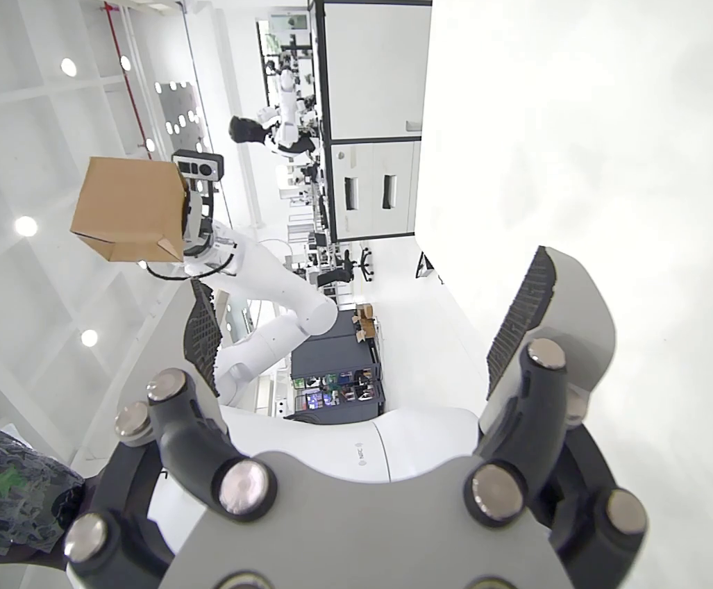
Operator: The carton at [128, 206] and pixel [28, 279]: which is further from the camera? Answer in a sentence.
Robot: Comparing how far the carton at [128, 206] and pixel [28, 279] are from the camera, the farther is pixel [28, 279].
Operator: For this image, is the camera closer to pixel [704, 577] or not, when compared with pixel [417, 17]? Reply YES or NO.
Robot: YES.
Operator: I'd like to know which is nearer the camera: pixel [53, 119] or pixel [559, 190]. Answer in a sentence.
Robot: Of the two, pixel [53, 119] and pixel [559, 190], the one nearest the camera is pixel [559, 190].
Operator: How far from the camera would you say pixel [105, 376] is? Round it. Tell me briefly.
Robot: In camera coordinates, pixel [105, 376] has a depth of 5.0m.
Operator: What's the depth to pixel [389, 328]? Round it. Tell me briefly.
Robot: From the viewpoint of this photo, pixel [389, 328] is 4.9m away.
